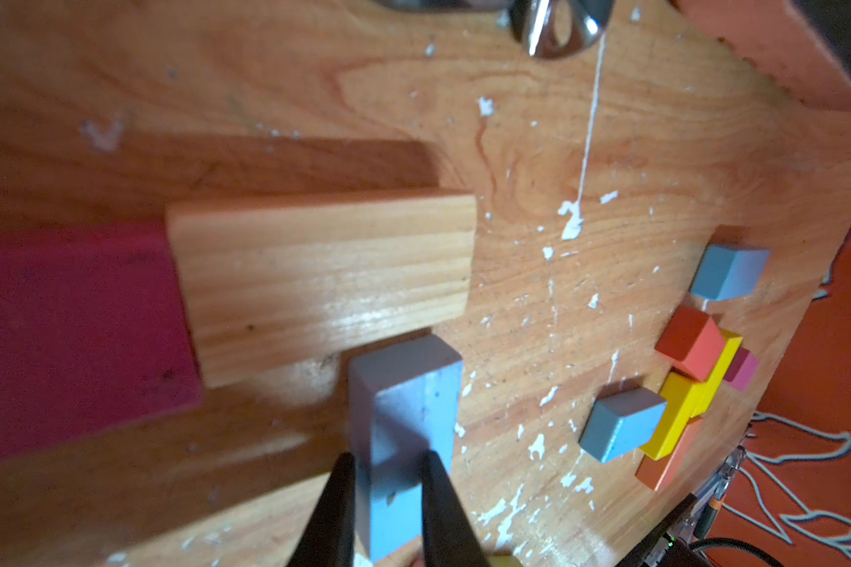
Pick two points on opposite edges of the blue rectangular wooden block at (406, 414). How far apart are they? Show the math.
Physical size ~ 5.9 cm
Endpoints: (404, 342), (411, 539)
Size in pixels = sqrt((411 - 404)**2 + (539 - 342)**2) = 197 px
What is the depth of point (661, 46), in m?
0.109
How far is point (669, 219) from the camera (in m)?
0.153
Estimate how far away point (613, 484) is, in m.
0.244
